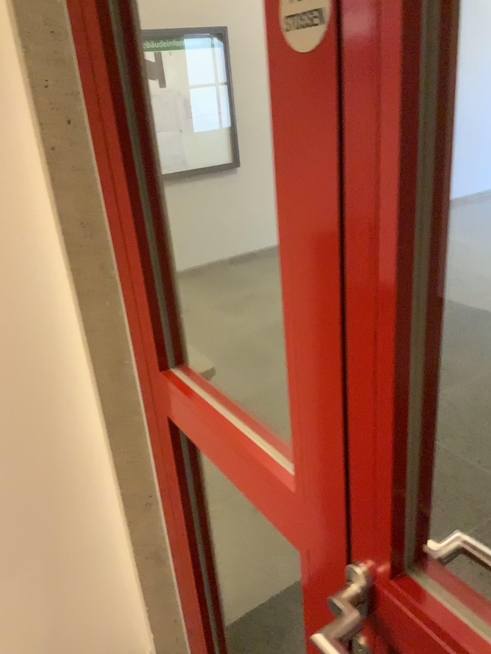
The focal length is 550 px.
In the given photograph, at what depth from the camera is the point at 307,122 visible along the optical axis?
17.4 inches

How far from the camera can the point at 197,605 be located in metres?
1.25

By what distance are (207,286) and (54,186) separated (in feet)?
1.53

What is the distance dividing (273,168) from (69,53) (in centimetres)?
58

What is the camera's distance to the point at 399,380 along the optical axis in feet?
1.58

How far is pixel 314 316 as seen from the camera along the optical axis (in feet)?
1.62

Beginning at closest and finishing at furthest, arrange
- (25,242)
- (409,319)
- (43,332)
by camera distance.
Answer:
(409,319)
(25,242)
(43,332)

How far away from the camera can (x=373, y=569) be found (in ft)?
1.78

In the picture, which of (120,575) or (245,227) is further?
(120,575)

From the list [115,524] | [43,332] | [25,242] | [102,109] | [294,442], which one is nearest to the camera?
[294,442]

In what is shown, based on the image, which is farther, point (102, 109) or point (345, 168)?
point (102, 109)

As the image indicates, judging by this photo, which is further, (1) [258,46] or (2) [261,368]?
(2) [261,368]

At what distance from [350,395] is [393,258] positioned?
13 centimetres

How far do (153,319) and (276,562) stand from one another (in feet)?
3.68

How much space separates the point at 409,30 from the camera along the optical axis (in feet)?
1.19

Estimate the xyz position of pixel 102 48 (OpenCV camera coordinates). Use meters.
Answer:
(-0.21, -0.39, 0.79)

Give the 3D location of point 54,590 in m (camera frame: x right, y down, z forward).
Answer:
(-0.47, 0.67, 1.35)

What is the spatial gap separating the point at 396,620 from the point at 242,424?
33cm

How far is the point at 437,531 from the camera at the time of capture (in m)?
2.14

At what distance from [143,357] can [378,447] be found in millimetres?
631

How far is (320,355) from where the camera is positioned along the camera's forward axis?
508 mm

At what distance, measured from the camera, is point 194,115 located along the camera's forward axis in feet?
3.89

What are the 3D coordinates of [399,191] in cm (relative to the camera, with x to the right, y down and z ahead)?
(12, -10, 41)
